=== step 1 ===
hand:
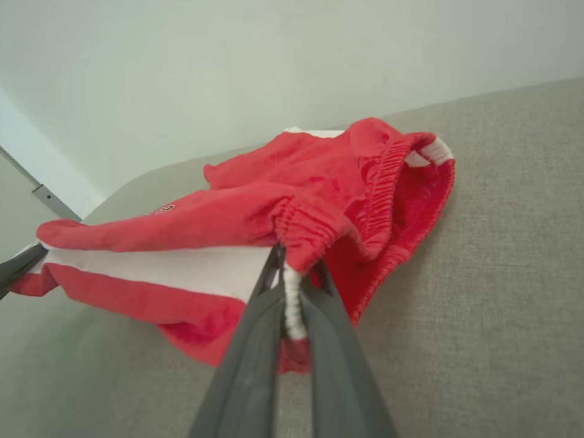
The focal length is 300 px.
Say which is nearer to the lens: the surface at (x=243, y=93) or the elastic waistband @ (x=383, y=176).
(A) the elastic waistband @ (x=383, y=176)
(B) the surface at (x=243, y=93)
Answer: A
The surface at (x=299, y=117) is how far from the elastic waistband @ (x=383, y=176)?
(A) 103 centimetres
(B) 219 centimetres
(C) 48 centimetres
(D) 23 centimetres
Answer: C
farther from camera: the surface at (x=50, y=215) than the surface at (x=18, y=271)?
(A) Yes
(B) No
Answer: A
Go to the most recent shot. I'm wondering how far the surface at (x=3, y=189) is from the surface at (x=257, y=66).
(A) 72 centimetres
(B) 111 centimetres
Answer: B
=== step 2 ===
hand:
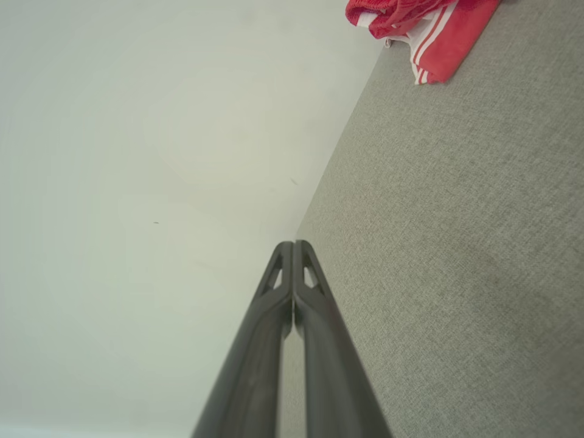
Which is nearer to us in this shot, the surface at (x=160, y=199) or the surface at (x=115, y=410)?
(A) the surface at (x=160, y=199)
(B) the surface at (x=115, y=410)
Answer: A
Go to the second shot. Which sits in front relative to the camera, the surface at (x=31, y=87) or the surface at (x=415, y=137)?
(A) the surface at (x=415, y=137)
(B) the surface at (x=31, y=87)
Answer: A
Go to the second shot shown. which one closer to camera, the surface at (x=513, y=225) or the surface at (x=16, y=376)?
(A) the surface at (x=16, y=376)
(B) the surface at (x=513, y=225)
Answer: B
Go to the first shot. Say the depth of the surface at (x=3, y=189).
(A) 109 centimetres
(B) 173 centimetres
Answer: A
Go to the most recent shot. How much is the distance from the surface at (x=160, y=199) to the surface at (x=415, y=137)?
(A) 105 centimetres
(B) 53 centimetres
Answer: B
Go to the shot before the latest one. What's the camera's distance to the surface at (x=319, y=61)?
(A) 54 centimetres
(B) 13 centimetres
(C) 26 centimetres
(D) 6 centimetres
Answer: A
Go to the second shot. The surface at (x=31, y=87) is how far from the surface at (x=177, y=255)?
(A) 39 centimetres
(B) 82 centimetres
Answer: A
